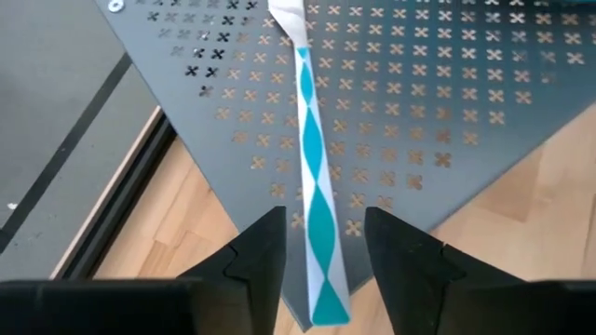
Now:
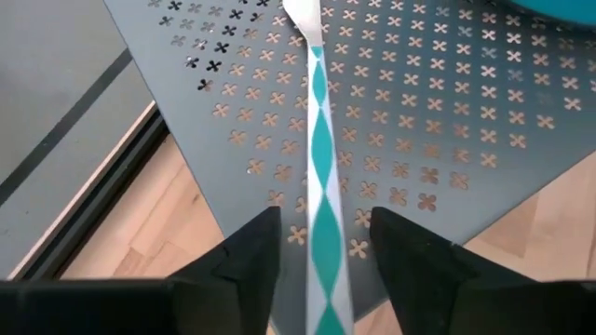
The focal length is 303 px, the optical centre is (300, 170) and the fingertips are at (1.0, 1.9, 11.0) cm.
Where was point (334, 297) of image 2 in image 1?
[330, 274]
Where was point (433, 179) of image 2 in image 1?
[419, 160]
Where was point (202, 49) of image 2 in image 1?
[200, 57]
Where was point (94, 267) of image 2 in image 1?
[125, 261]
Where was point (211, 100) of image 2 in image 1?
[213, 104]
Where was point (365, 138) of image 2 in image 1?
[355, 127]
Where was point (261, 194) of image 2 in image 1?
[265, 187]
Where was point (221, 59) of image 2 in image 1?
[218, 65]
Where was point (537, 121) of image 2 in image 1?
[516, 97]
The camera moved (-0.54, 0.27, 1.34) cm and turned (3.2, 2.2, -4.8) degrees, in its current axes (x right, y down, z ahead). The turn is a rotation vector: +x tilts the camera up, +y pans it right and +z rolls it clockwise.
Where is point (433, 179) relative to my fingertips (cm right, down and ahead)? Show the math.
In image 1: (419, 160)
Lens distortion: small
With the camera's turn undone = (419, 160) rotated by (-3.2, -2.2, 4.8) degrees = (406, 186)
Parallax in x = 406 − 433 = -27 px
Pixels from centre = 406 − 300 = 106 px
Depth = (focal length × move right − pixels from centre × move ahead) / parallax = (303 × (-0.54) − 106 × 1.34) / (-27) = (-163.62 − 142.04) / (-27) = -305.66 / (-27) = 11.3 cm
Right of the camera = (x − centre x) × depth / focal length = (433 − 300) × 11.3 / 303 = 5.0 cm
Down from the camera = (y − centre y) × depth / focal length = (179 − 170) × 11.3 / 303 = 0.3 cm
From the fingertips = (right, down, depth) − fingertips = (5.0, 0.3, 11.3) − (1.0, 1.9, 11.0) = (4.0, -1.6, 0.3) cm
If I closed now, would that point be between the fingertips? maybe
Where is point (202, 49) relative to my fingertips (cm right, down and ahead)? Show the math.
In image 1: (200, 57)
Lens distortion: small
With the camera's turn undone = (200, 57) rotated by (-3.2, -2.2, 4.8) degrees = (198, 66)
Parallax in y = 66 − 49 = 17 px
Pixels from centre = 66 − 170 = -104 px
Depth = (focal length × move down − pixels from centre × move ahead) / parallax = (303 × 0.27 − (-104) × 1.34) / 17 = (81.81 − (-139.36)) / 17 = 221.17 / 17 = 13.0 cm
Right of the camera = (x − centre x) × depth / focal length = (202 − 300) × 13.0 / 303 = -4.2 cm
Down from the camera = (y − centre y) × depth / focal length = (49 − 170) × 13.0 / 303 = -5.2 cm
From the fingertips = (right, down, depth) − fingertips = (-4.2, -5.2, 13.0) − (1.0, 1.9, 11.0) = (-5.2, -7.1, 2.0) cm
If I closed now, would that point be between the fingertips? no
